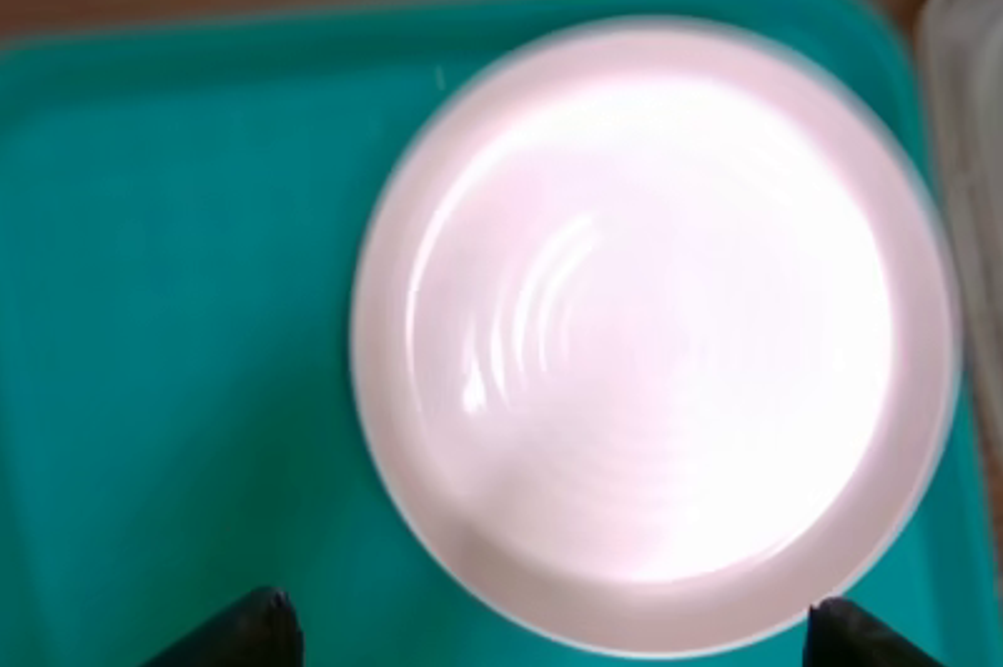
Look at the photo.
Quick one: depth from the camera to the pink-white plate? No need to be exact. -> 25 cm.
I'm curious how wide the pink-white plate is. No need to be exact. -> 18 cm.
